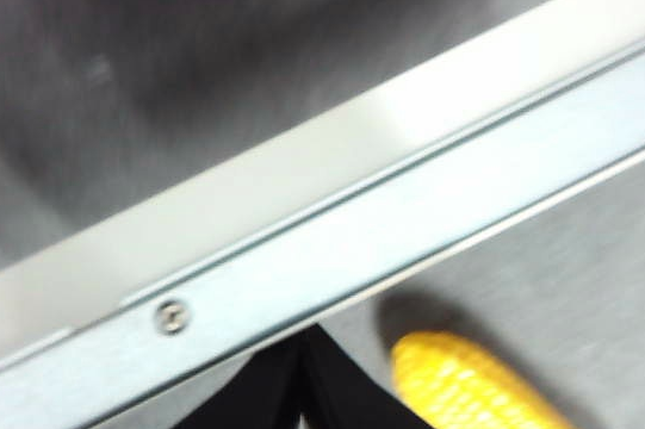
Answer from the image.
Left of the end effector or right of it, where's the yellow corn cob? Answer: right
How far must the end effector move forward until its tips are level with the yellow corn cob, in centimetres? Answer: around 6.0 cm
